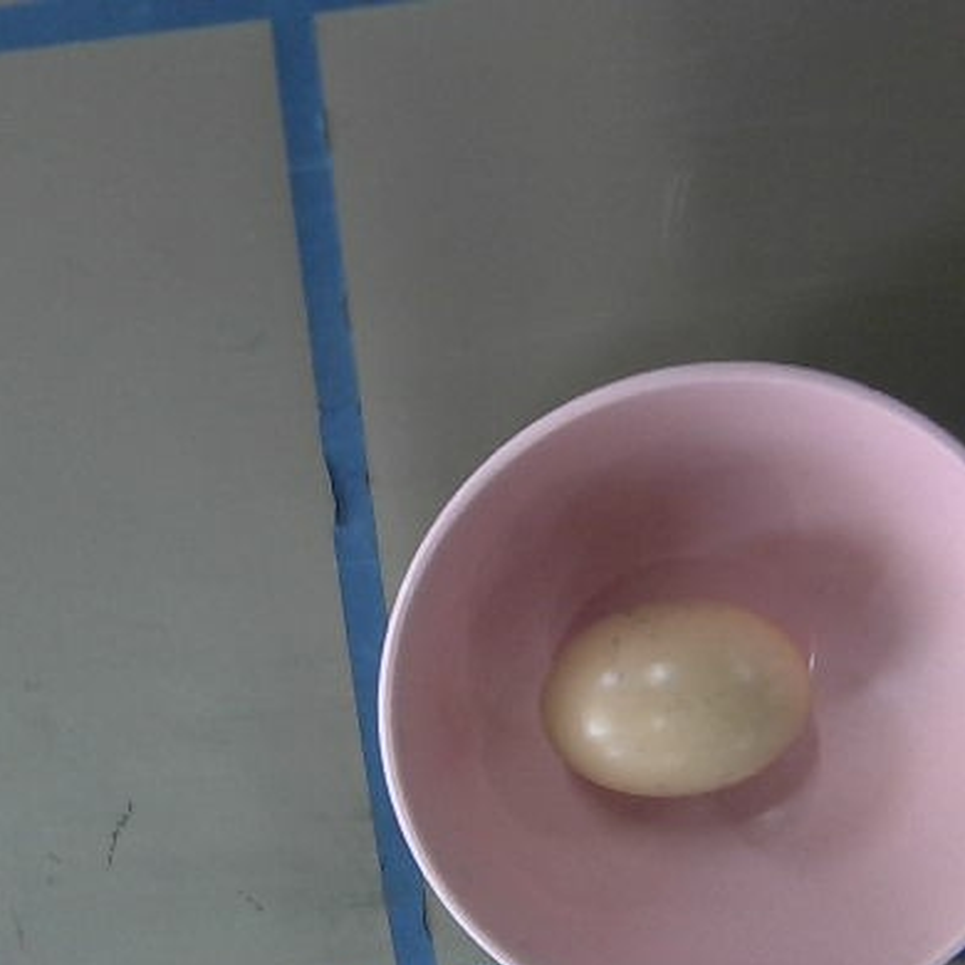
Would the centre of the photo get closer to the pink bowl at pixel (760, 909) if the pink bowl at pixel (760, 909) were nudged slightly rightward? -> no
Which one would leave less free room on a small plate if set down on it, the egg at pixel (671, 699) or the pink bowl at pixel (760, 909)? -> the pink bowl
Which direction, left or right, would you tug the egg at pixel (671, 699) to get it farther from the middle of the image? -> right
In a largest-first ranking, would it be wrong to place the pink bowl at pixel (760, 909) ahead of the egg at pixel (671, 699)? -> no
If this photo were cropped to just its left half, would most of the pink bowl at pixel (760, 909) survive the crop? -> no
